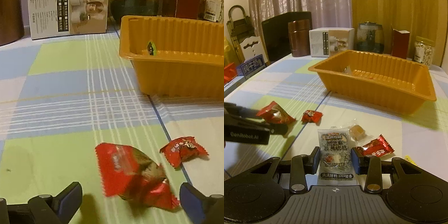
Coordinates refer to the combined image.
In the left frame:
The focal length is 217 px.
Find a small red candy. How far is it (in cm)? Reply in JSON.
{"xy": [183, 149], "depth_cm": 20.1}
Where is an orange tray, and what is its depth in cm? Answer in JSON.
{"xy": [209, 86], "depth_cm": 26.4}
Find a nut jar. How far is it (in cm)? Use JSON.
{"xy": [215, 5], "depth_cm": 51.5}
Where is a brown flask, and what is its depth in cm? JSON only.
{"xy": [0, 5], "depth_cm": 36.7}
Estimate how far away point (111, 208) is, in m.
0.168
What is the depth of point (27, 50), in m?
0.399
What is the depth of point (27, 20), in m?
0.488
